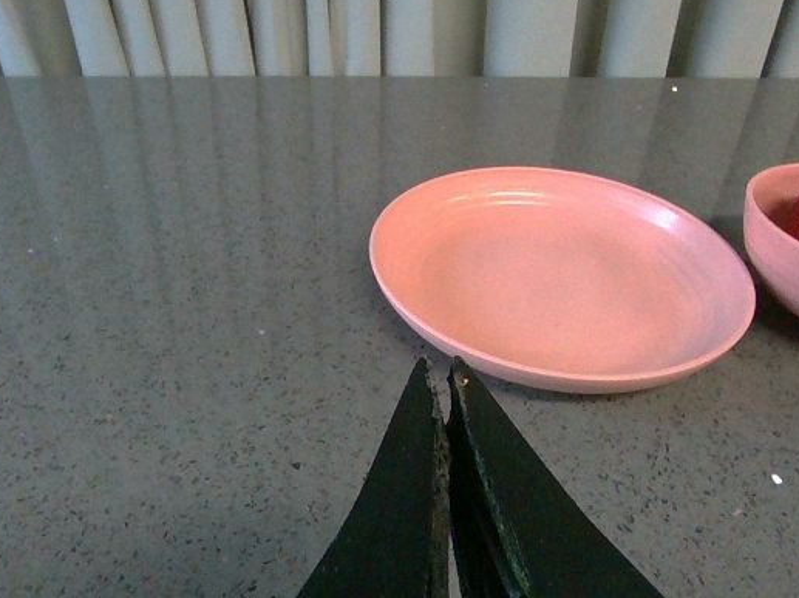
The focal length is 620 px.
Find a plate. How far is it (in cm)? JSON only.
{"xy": [563, 280], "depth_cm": 34.3}
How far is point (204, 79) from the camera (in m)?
0.673
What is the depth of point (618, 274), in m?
0.347
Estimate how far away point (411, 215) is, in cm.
37.1
